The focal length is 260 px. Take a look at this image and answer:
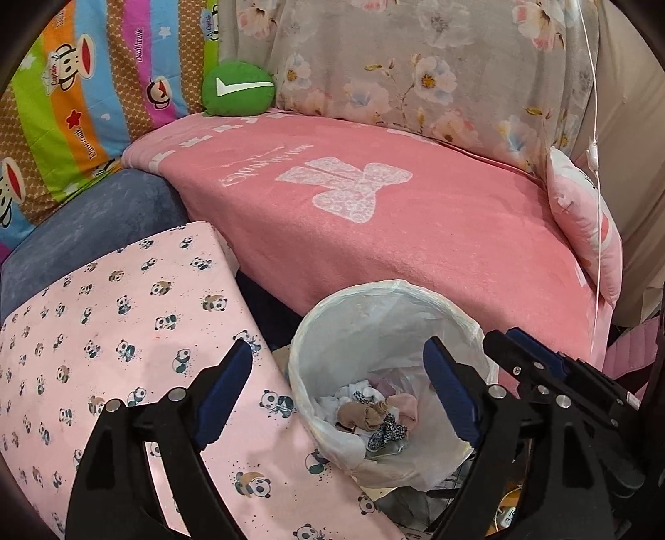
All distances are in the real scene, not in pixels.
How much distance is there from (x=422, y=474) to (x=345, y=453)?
0.244 feet

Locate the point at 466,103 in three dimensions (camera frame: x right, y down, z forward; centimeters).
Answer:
(41.9, -55.5, 62.7)

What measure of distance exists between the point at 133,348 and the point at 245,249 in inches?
12.64

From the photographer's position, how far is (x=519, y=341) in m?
0.143

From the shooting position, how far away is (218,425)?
7.7 cm

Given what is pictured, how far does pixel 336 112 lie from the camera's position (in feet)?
3.000

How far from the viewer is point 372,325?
38.1cm

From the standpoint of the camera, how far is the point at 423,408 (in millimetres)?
381

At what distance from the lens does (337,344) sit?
38.4 centimetres

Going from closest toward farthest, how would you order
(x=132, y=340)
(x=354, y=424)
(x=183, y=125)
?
1. (x=132, y=340)
2. (x=354, y=424)
3. (x=183, y=125)

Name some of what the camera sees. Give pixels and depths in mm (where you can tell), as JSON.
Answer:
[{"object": "white-lined trash bin", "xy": [333, 328], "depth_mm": 352}, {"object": "floral pillow", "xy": [416, 62], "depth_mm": 609}, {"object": "pink blanket", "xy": [395, 216], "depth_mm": 414}, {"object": "green round cushion", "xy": [237, 89], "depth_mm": 852}, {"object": "panda-print cloth", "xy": [125, 353], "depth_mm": 230}, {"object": "striped cartoon pillow", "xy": [83, 104]}]

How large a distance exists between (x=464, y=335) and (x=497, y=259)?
0.154 m

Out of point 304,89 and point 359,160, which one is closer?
point 359,160

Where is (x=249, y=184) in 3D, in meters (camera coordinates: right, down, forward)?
(-0.170, -0.170, 0.452)

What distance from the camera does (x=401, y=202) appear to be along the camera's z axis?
451 mm

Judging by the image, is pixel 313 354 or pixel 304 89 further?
pixel 304 89

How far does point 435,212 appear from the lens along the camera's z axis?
1.449 ft

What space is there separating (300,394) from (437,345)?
162 mm
